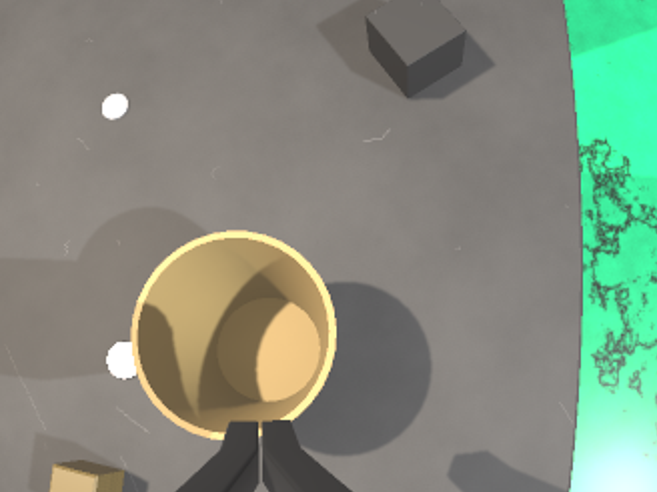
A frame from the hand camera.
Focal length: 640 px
- Give me the direct distance from the cube @ (415, 39) to the cup @ (233, 333). Give it in cm.
= 18.9
- Tell which is farther away: the cup @ (233, 333) or the block @ (85, 491).
= cup
- Could you work out the distance between the block @ (85, 491) and the coin @ (121, 361), in cm?
= 8.0
